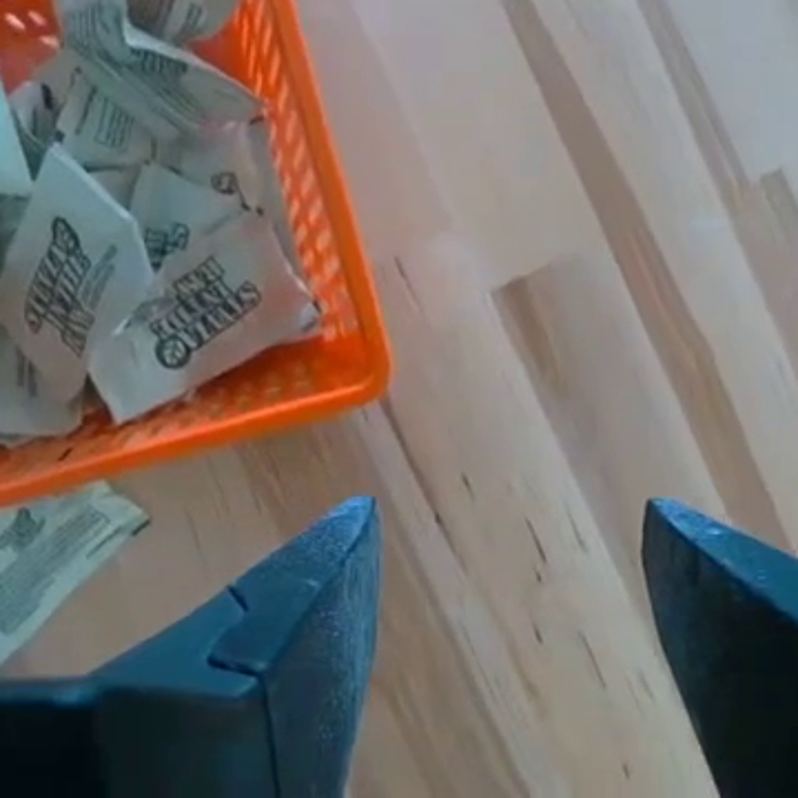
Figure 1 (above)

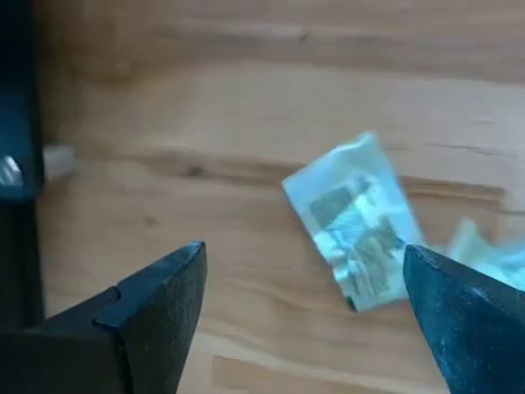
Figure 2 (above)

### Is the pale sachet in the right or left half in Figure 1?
left

